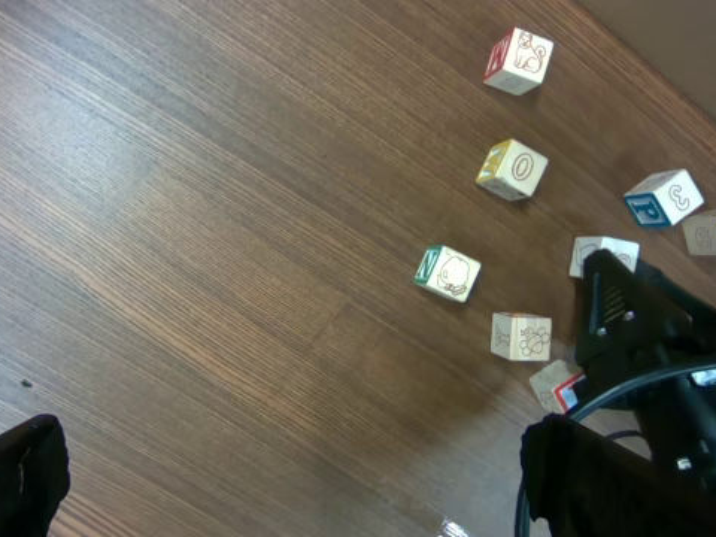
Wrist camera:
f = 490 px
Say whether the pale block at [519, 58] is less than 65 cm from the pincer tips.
Yes
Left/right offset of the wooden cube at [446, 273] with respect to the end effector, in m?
0.097 m right, roughly.
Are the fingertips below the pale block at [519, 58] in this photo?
Yes.
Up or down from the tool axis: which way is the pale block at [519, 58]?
The gripper should go up.
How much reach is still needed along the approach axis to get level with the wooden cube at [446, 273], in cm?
Estimated 22.3 cm.
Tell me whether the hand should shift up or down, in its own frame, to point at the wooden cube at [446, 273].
It's down in the gripper's frame.
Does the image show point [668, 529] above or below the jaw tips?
In the image, point [668, 529] is below the jaw tips.
